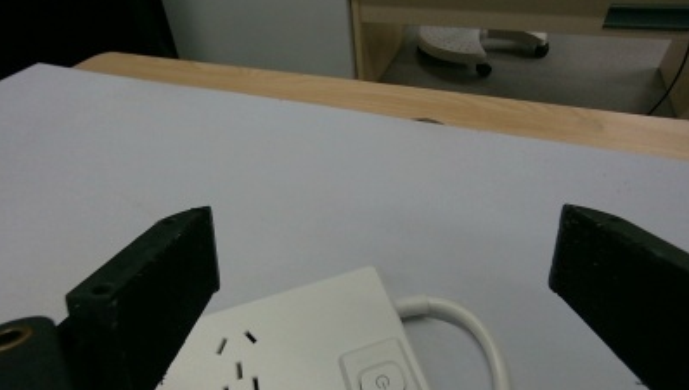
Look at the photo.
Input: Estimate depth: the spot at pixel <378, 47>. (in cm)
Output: 157.1
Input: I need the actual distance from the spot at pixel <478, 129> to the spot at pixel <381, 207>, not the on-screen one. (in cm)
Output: 15.4
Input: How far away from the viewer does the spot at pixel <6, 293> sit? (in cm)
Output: 24.2
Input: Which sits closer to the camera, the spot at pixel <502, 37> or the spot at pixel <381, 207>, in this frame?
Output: spot at pixel <381, 207>
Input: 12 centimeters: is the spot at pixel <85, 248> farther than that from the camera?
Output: yes
